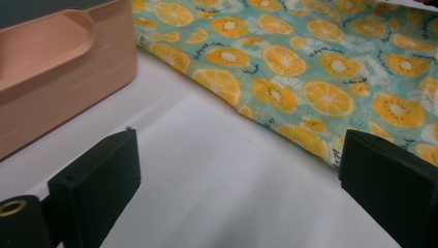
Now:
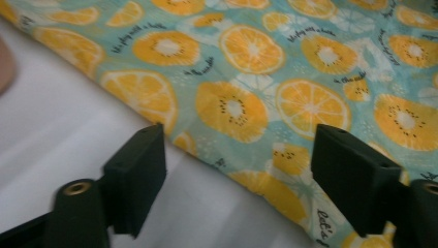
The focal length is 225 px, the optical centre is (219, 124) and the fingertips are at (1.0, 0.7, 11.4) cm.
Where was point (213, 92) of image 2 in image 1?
[262, 83]
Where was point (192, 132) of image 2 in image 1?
[251, 105]
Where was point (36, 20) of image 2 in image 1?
[147, 38]
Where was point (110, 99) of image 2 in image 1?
[195, 86]
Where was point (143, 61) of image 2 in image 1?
[216, 64]
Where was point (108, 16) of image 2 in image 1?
[186, 37]
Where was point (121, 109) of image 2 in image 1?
[203, 92]
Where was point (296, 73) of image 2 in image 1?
[316, 77]
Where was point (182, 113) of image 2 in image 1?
[244, 94]
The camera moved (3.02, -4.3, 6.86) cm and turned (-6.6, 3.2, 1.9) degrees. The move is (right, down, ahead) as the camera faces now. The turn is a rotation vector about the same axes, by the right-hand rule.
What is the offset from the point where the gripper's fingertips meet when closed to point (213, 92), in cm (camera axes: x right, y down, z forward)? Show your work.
In image 1: (262, 83)
Lens distortion: small
Corrected for the turn = (262, 83) rotated by (6.6, -3.2, -1.9) degrees = (248, 55)
Shift in y = 55 - 92 = -37 px
Pixels from centre = 55 - 124 = -69 px
Depth = (focal length * move down - pixels from centre * move ahead) / shift = (225 * (-4.3) - (-69) * 6.86) / (-37) = (-967.5 - (-473.34)) / (-37) = -494.16 / (-37) = 13.4 cm
Right of the camera = (x - centre x) * depth / focal length = (213 - 219) * 13.4 / 225 = -0.4 cm
Down from the camera = (y - centre y) * depth / focal length = (92 - 124) * 13.4 / 225 = -1.9 cm
From the fingertips = (right, down, depth) - fingertips = (-0.4, -1.9, 13.4) - (1.0, 0.7, 11.4) = (-1.4, -2.6, 2.0) cm
Is that point where the fingertips would close? no
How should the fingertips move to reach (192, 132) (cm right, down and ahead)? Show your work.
In image 1: (251, 105)
Lens distortion: small
Corrected for the turn = (251, 105) rotated by (6.6, -3.2, -1.9) degrees = (238, 78)
Shift in y = 78 - 132 = -54 px
Pixels from centre = 78 - 124 = -46 px
Depth = (focal length * move down - pixels from centre * move ahead) / shift = (225 * (-4.3) - (-46) * 6.86) / (-54) = (-967.5 - (-315.56)) / (-54) = -651.94 / (-54) = 12.1 cm
Right of the camera = (x - centre x) * depth / focal length = (192 - 219) * 12.1 / 225 = -1.5 cm
Down from the camera = (y - centre y) * depth / focal length = (132 - 124) * 12.1 / 225 = 0.4 cm
From the fingertips = (right, down, depth) - fingertips = (-1.5, 0.4, 12.1) - (1.0, 0.7, 11.4) = (-2.5, -0.3, 0.7) cm
Is that point where the fingertips would close? maybe
